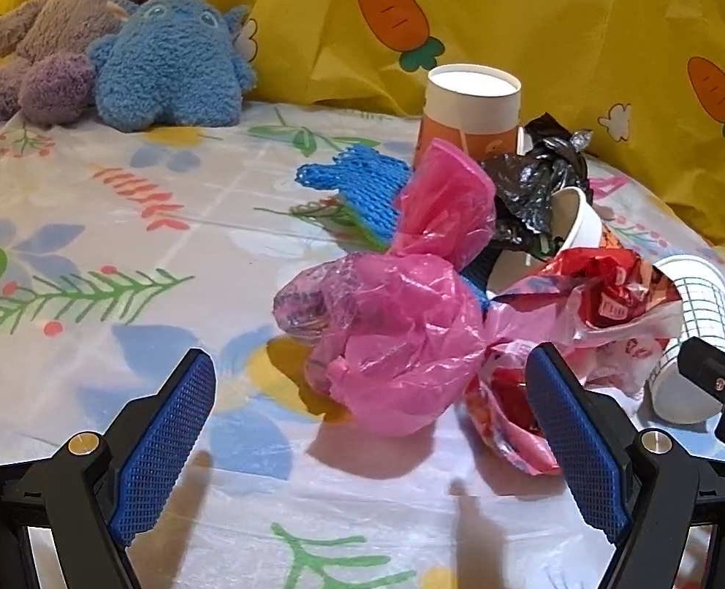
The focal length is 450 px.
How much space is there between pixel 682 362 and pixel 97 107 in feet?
1.753

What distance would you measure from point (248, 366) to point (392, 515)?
0.286ft

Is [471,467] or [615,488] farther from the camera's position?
[471,467]

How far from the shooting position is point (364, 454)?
0.519 ft

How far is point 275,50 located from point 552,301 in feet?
1.481

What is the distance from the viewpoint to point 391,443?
0.164m

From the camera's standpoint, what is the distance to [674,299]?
0.142 meters

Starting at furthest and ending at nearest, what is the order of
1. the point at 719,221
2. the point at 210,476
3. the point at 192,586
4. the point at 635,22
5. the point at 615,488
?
the point at 719,221 → the point at 635,22 → the point at 210,476 → the point at 192,586 → the point at 615,488

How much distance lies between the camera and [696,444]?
174 mm

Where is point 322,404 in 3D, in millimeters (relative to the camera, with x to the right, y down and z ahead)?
(-16, 44, 175)

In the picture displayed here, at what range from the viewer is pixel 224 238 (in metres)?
0.266

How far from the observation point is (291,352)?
0.647ft

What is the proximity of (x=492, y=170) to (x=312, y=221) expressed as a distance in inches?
5.33

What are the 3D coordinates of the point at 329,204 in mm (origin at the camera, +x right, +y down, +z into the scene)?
(-25, -68, 333)

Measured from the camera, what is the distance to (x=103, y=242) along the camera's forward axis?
234 millimetres

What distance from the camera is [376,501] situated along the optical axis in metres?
0.142

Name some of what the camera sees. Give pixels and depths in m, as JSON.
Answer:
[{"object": "table", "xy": [11, 284], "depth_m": 0.182}, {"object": "pink bag", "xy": [398, 350], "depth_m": 0.139}]

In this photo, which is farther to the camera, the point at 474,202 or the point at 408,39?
the point at 408,39
